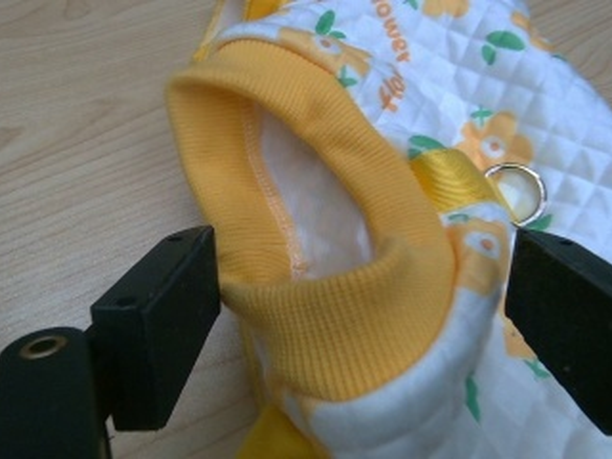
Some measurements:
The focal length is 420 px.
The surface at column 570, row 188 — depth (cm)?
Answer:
It's about 14.2 centimeters away.
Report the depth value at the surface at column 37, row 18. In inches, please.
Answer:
Its depth is about 7.1 inches.
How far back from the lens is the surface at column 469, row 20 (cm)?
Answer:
It's about 15.8 centimeters away.
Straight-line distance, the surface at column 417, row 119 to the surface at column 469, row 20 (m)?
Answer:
About 0.068 meters, straight-line.
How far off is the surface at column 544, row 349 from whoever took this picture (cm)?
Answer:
The depth is 8.2 centimeters.
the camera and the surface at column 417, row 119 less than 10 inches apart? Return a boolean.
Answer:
true
